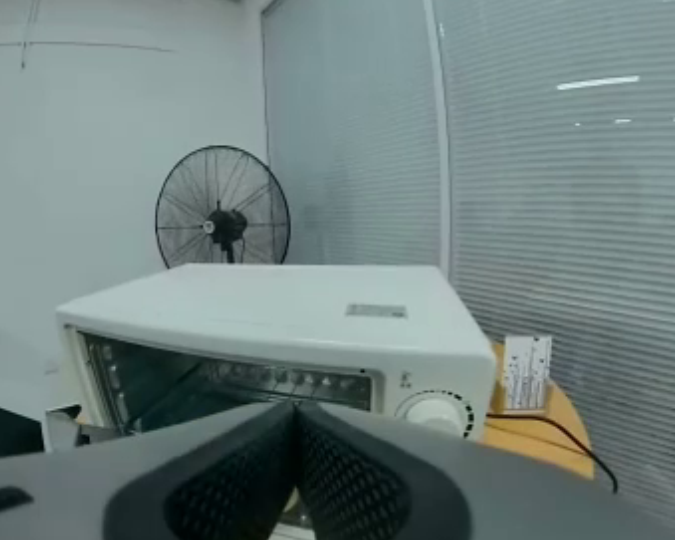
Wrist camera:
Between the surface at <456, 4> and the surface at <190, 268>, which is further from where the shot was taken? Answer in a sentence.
That would be the surface at <456, 4>.
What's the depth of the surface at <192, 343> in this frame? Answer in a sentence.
It's about 21.7 cm away.
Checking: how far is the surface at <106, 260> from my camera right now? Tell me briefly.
134.1 cm or so.
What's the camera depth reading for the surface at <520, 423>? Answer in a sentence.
The depth is 44.7 cm.
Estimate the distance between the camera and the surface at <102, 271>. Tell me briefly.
Roughly 133.5 cm from the viewpoint.
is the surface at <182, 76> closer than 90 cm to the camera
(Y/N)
N.
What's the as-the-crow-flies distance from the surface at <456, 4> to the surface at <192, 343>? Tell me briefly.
approx 113.2 cm
